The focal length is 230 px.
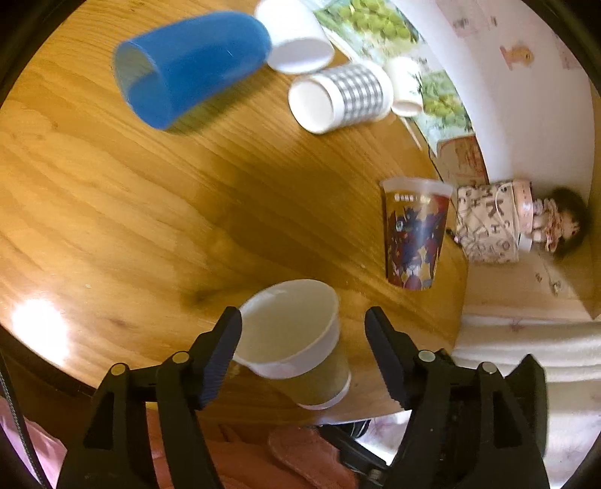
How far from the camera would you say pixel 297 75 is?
188 millimetres

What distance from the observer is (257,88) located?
0.163m

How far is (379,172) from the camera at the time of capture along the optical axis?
26.2 cm

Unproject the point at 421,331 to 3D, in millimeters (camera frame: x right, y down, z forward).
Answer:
(205, 135, 339)

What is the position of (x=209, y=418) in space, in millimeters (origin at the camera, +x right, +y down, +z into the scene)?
(-71, 129, 134)

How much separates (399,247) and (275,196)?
5.42 inches

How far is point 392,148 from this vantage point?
28.8 centimetres

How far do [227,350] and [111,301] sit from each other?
84 mm

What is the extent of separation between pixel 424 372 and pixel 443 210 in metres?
0.192

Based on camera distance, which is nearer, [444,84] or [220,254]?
[220,254]

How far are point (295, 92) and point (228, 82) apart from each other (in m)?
0.068

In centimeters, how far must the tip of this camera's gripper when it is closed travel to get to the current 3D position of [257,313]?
3.3

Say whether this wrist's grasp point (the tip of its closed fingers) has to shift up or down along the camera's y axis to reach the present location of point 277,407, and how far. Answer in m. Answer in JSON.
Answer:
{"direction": "down", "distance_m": 0.104}

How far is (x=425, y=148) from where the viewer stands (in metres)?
0.372

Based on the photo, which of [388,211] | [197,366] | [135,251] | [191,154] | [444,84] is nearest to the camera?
[197,366]

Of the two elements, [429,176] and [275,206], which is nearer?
[275,206]

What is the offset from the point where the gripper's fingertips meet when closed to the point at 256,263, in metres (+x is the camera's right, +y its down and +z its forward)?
(-0.032, -0.027, 0.035)

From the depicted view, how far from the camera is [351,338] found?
227mm

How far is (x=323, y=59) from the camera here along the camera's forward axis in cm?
16.7

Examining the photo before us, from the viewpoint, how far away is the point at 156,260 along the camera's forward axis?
0.404ft

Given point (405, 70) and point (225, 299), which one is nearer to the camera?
point (225, 299)

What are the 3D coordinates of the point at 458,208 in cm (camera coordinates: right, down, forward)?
(39.2, -10.9, 47.1)

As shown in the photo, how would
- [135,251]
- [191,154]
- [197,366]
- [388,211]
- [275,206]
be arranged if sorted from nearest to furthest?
[197,366], [135,251], [191,154], [275,206], [388,211]

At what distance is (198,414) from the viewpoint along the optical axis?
13.0 cm

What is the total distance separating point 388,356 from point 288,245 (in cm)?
11.9

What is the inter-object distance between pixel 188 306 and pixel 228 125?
13.3 cm

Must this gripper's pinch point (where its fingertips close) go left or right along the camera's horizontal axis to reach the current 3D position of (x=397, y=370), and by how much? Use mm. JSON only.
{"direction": "right", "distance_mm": 37}
